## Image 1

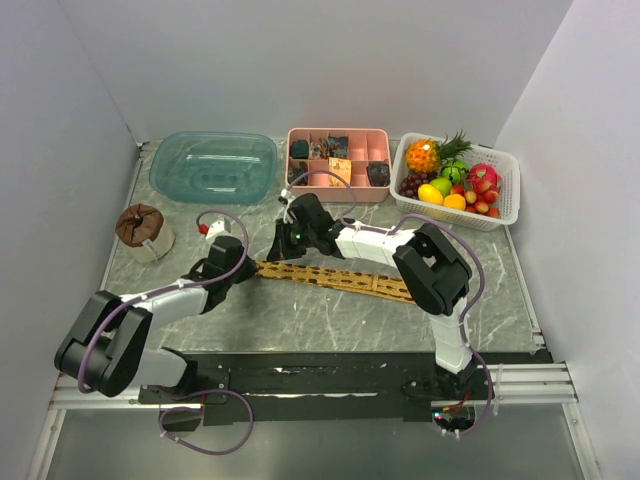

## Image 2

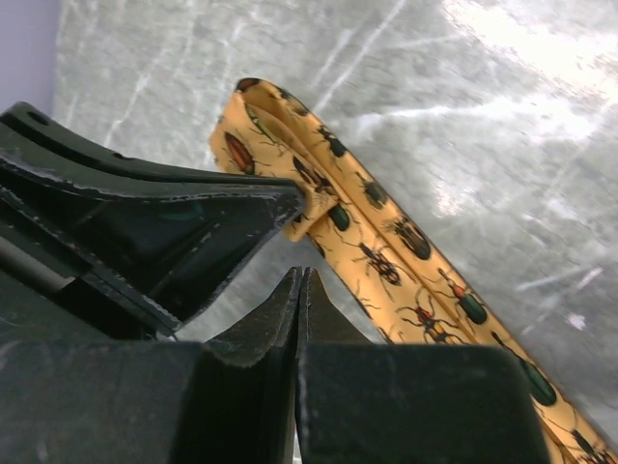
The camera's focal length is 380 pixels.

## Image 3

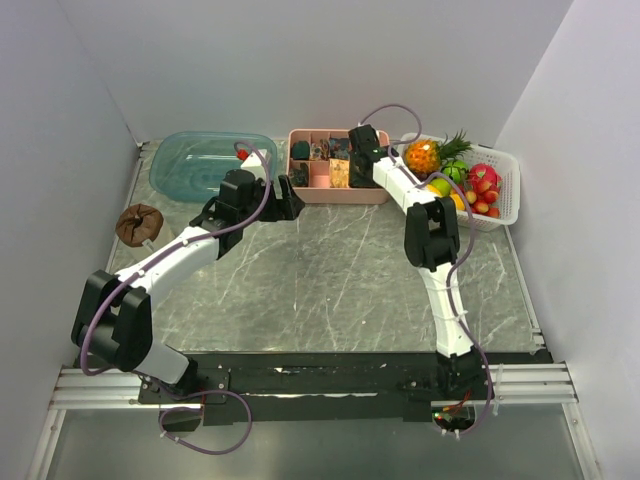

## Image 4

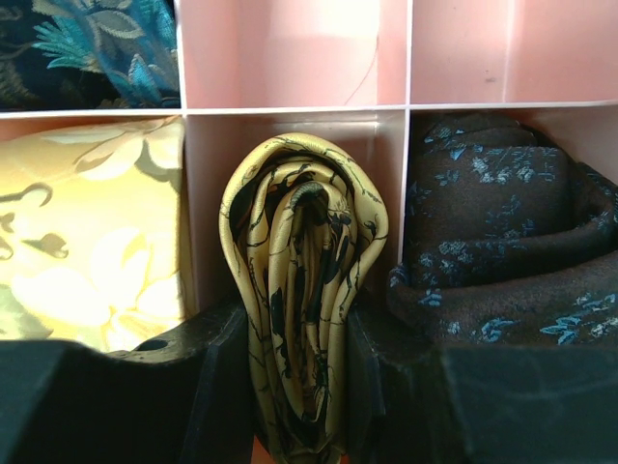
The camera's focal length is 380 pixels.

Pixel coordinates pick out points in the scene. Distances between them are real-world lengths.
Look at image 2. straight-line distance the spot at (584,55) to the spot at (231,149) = 15.4 centimeters
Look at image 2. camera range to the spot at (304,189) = 18.8 centimeters
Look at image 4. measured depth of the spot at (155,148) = 9.1 centimeters
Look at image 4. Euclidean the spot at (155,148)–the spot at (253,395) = 6.9 centimeters
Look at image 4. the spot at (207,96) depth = 11.4 centimeters
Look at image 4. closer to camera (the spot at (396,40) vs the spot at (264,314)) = the spot at (264,314)
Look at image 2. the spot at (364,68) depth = 18.1 centimeters
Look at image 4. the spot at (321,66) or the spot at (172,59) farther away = the spot at (321,66)
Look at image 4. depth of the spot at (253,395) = 10.2 centimeters
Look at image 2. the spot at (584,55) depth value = 12.7 centimeters
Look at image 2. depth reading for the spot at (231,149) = 19.9 centimeters
